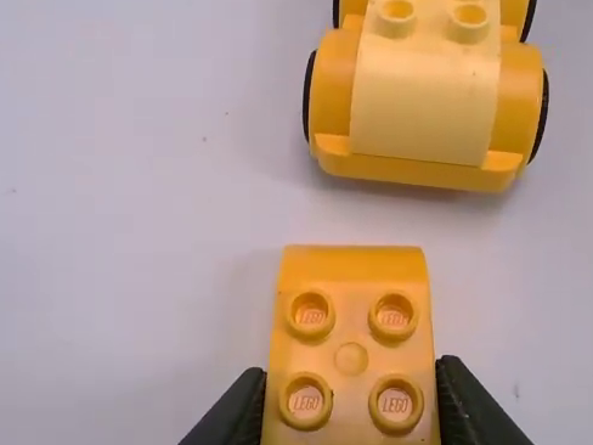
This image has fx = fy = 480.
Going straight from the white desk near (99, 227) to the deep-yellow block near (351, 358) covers eighty-six millimetres.
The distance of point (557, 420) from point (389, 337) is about forty-six millimetres.
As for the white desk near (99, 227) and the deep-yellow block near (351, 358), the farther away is the white desk.
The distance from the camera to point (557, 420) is ninety-nine millimetres.
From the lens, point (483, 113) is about one hundred four millimetres away.
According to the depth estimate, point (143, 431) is one hundred ten millimetres from the camera.
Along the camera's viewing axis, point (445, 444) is seventy-four millimetres out.
